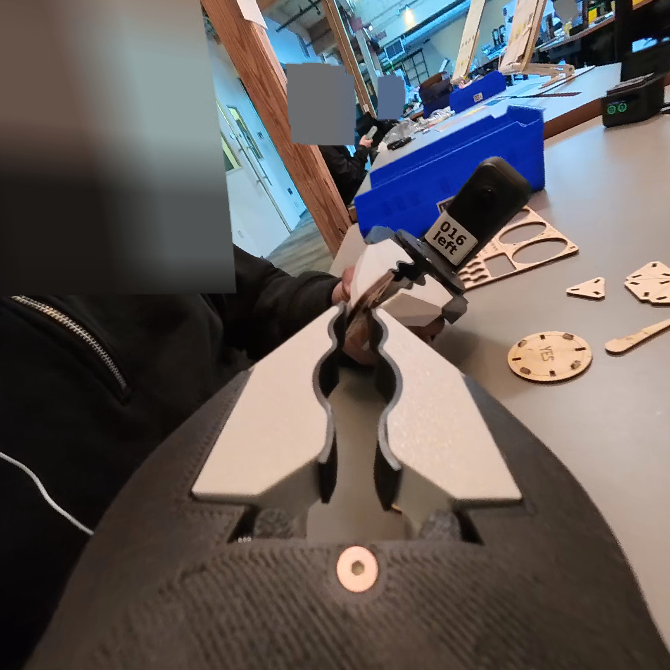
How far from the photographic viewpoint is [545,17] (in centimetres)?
376.4

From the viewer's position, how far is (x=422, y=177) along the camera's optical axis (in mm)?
492

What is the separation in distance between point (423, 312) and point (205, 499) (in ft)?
0.498

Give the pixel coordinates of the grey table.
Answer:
(606,436)

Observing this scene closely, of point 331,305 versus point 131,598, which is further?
point 331,305

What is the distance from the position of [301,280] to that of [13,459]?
0.268 metres

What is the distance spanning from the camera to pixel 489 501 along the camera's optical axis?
0.200 ft

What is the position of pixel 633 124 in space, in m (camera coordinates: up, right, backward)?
(0.347, 0.492, -0.511)

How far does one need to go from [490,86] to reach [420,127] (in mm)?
398

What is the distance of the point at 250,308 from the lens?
16.85 inches

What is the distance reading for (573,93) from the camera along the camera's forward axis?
78.9 centimetres

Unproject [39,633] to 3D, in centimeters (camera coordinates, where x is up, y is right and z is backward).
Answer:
(-16.2, -15.9, -19.3)

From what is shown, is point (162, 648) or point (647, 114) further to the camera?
point (647, 114)

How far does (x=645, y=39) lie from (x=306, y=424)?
413.6 cm

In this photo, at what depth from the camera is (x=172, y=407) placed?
11.15 inches

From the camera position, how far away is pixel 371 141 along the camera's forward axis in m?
2.389

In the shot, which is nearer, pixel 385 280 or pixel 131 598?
pixel 131 598

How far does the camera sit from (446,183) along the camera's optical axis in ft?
1.613
